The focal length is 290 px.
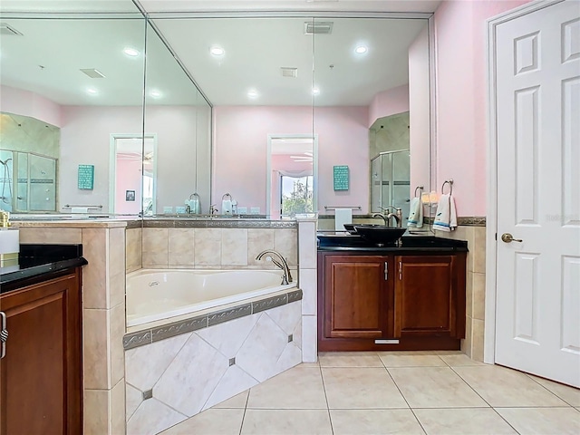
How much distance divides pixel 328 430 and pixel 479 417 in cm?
83

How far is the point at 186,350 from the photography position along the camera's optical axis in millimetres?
1537

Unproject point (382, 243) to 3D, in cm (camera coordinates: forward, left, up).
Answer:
(245, -79, -22)

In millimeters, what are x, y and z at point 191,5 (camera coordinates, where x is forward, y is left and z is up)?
(2654, 907, 1951)

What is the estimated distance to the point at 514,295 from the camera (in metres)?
2.03

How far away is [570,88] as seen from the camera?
185cm

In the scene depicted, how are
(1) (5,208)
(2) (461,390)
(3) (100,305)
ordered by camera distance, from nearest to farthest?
(3) (100,305)
(2) (461,390)
(1) (5,208)

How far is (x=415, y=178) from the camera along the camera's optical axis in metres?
2.86

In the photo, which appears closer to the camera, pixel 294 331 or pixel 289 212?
pixel 294 331

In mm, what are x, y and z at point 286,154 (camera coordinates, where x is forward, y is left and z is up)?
(3035, 33, 664)

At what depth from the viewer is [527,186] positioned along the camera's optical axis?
6.48 feet

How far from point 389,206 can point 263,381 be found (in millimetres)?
1969

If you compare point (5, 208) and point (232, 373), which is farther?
point (5, 208)

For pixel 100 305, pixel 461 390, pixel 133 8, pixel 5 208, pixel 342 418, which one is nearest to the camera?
pixel 100 305

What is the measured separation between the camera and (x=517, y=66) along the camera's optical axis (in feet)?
6.61

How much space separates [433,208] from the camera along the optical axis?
2.76 metres

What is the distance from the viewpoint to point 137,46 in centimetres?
271

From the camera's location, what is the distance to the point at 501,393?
1.76 meters

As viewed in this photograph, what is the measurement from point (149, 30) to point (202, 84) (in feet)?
2.14

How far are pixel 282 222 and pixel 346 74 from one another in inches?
66.6

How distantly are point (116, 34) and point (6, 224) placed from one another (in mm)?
2202

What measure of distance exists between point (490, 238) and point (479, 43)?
1476mm
